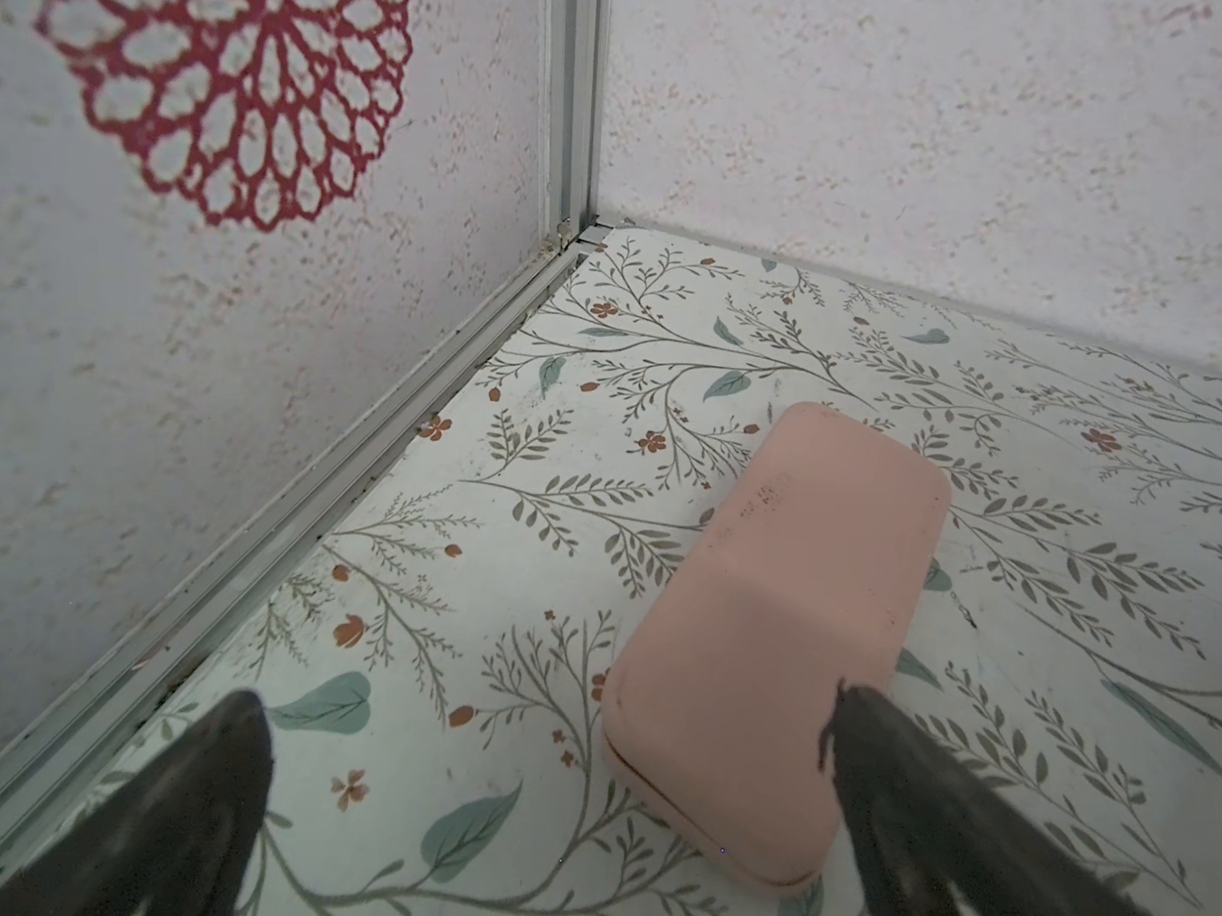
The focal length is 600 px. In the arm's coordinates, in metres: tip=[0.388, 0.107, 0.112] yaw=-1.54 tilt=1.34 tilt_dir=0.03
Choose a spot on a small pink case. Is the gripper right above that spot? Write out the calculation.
Small pink case: pixel (771, 639)
Going straight down, the gripper lands at: (558, 907)
Error right in the picture ≈ 0.068 m
Error up in the picture ≈ 0.055 m
Picture right, in the arm's axes = (cos(yaw), sin(yaw)) = (cos(-1.54), sin(-1.54)) = (0.031, -1.000)
Picture up, in the arm's axes = (-sin(yaw), cos(yaw)) = (1.000, 0.031)
Move = error right × picture right + error up × picture up = 0.068 × (0.031, -1.000) + 0.055 × (1.000, 0.031) = (0.057, -0.066) m
Target = tip + move = (0.388, 0.107) + (0.057, -0.066) = (0.445, 0.041) m
Distance to move = √(0.057² + (-0.066)²) = 0.087 m
Lined up (within 0.02 m)? 0.087 ≥ 0.02, so no
